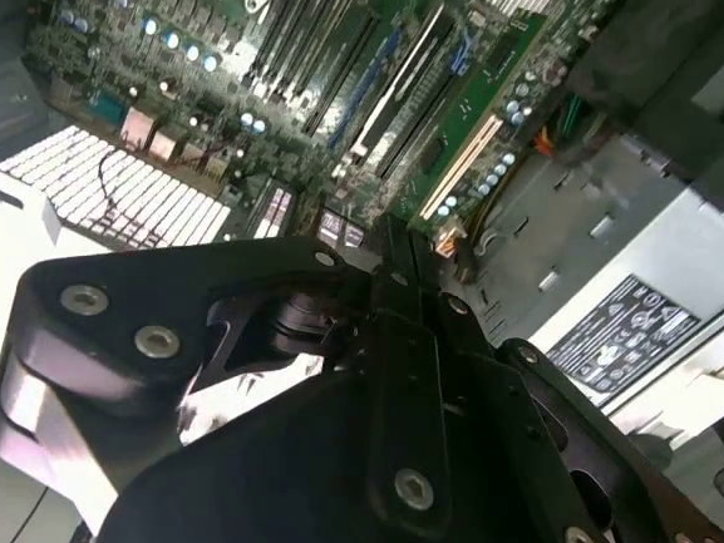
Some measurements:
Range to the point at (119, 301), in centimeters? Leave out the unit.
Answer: 8
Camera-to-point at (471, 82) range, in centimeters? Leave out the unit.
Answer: 33
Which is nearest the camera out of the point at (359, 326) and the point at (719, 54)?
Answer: point at (359, 326)
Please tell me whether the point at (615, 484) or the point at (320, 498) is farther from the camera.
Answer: point at (615, 484)
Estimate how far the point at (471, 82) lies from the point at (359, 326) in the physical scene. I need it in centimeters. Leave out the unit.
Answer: 27
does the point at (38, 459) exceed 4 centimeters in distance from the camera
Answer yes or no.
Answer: yes
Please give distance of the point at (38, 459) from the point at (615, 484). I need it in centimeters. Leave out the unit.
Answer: 11
